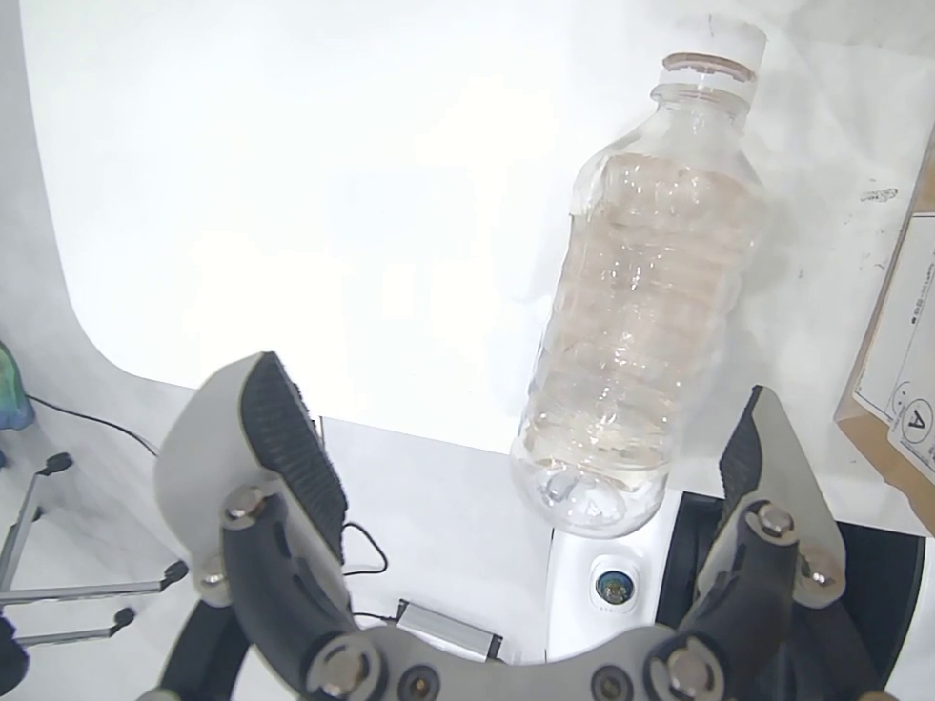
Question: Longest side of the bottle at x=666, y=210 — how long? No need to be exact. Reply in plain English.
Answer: The longest side of the bottle at x=666, y=210 is approximately 7 inches.

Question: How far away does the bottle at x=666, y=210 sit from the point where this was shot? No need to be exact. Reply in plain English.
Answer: Looking through the camera, the bottle at x=666, y=210 is about 5 inches away.

